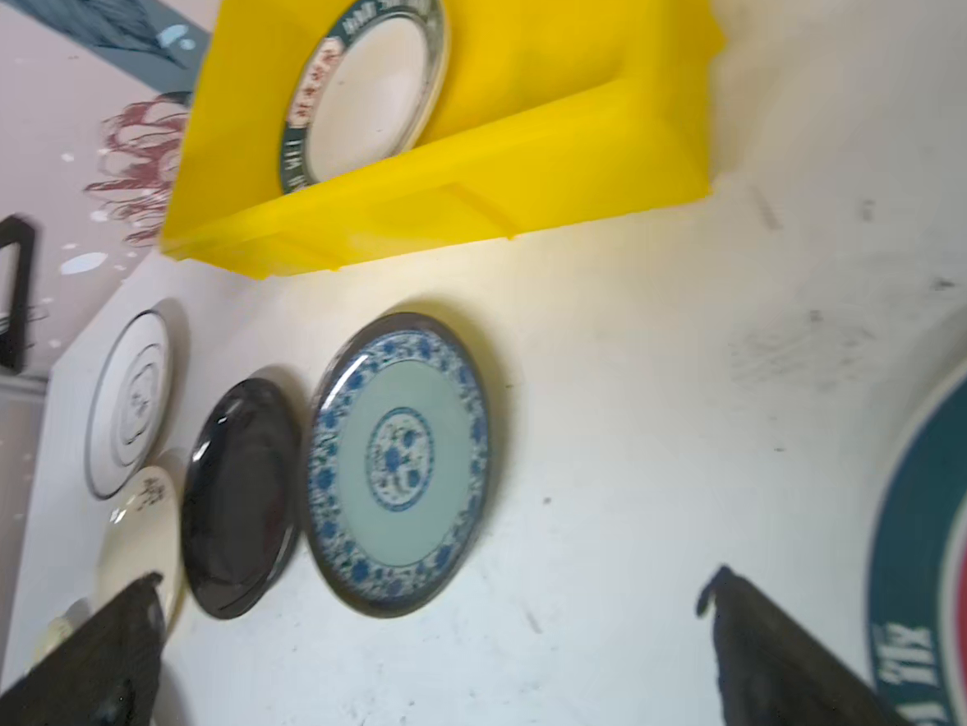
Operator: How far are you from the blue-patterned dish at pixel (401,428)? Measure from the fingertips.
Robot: 23.4 cm.
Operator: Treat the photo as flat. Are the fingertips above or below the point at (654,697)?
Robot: Above.
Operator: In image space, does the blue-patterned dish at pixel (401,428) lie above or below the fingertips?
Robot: Above.
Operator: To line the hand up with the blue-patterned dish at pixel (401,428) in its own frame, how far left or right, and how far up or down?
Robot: 2.0 cm left, then 12.8 cm down.
